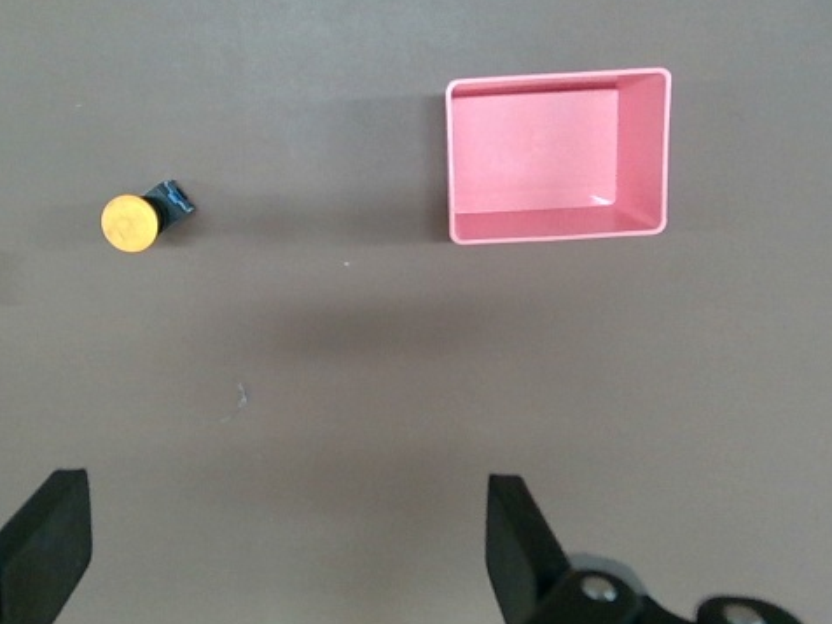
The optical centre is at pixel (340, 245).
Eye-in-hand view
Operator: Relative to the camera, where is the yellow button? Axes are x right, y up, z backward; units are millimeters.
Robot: (-138, 14, -449)
